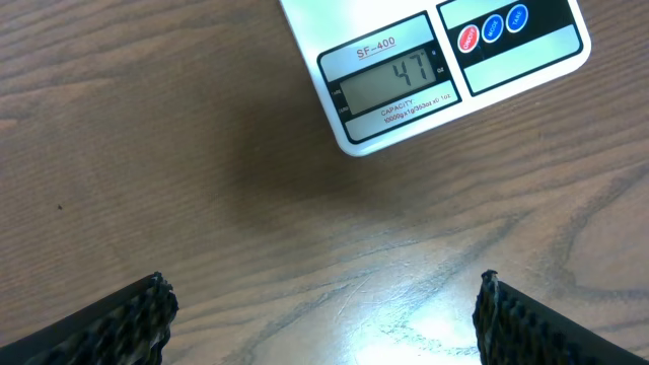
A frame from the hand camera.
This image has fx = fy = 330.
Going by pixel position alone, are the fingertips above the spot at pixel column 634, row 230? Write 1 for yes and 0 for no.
0
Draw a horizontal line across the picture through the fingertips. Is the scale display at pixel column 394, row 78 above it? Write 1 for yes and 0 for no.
1
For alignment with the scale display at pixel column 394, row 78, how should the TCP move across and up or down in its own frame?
right: 4.0 cm, then up: 4.3 cm
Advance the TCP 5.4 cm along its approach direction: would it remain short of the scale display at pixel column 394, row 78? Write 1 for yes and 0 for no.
1
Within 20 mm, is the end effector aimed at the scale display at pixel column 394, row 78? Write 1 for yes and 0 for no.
0
